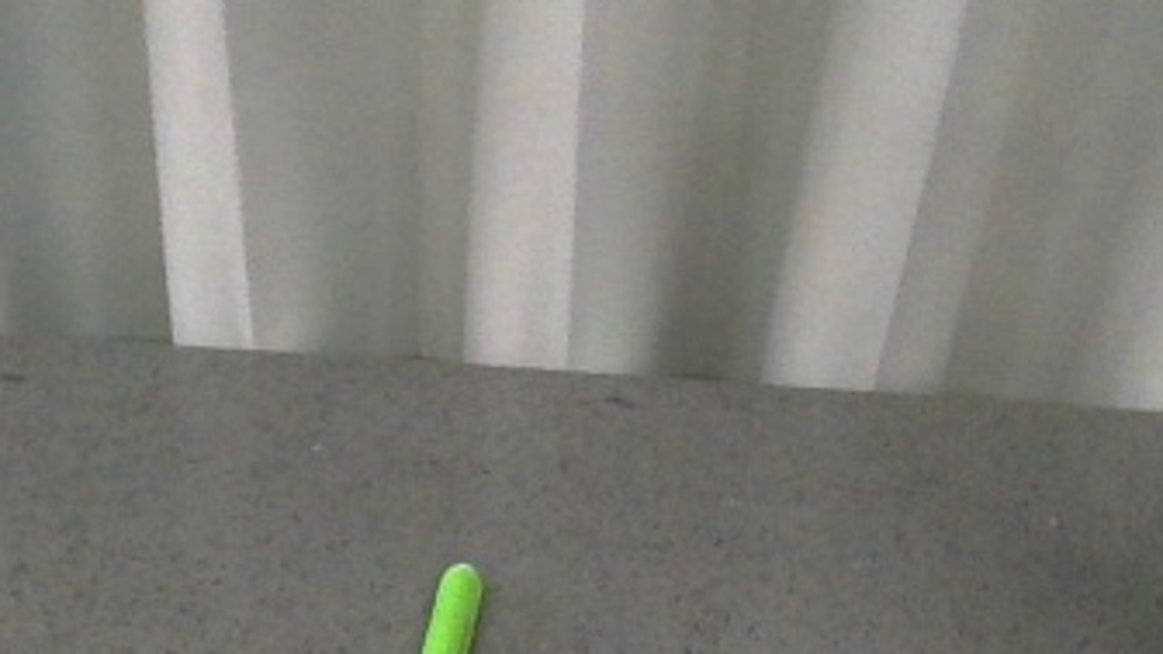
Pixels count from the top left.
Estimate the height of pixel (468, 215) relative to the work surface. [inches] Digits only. 2.9
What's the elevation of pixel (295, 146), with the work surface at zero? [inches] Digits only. 4.3
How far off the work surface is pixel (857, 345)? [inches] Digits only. 1.1
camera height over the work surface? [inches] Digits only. 12.6
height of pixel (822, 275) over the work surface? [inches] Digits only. 2.5
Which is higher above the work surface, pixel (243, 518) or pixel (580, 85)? pixel (580, 85)
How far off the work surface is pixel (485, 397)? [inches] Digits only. 0.0
